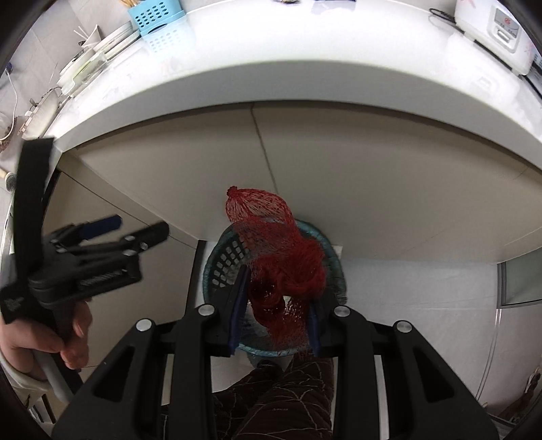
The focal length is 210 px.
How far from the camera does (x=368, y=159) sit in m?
0.22

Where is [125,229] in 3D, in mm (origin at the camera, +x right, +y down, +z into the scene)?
(-429, 24, 484)

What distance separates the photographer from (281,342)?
10.9cm

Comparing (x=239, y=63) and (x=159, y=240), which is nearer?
(x=239, y=63)

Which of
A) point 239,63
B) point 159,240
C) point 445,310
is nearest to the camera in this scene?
point 239,63

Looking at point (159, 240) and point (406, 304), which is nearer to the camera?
point (159, 240)

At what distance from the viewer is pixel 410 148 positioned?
178 mm

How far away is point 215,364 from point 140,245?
945 millimetres

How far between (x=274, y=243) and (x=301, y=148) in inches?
6.11

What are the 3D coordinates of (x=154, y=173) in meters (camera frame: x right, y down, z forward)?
(-0.220, -0.086, 0.325)

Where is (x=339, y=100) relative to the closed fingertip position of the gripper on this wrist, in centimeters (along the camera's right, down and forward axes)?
(4.8, -12.9, 0.7)

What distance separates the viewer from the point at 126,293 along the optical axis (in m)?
0.49

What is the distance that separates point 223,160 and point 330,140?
0.477ft

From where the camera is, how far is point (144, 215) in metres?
0.55

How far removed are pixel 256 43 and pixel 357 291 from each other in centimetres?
86.7

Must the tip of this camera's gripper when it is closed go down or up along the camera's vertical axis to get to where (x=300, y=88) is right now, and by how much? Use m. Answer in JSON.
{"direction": "up", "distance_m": 0.135}

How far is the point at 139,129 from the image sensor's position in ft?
0.69

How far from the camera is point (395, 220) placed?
1.161 feet

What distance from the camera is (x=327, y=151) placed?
22.0 cm

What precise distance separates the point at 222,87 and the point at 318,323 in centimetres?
17.0

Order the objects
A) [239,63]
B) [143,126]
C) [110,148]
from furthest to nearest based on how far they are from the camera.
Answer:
[110,148] > [143,126] > [239,63]

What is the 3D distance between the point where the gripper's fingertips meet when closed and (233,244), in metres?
0.32

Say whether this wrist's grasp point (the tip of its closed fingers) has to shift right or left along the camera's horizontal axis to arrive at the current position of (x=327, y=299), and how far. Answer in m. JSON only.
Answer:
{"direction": "right", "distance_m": 0.022}

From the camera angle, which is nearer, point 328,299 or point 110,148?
point 328,299

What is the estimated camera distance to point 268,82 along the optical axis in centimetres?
13.1

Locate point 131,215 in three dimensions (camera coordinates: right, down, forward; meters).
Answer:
(-0.420, -0.017, 0.501)

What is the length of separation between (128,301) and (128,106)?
59.1 cm
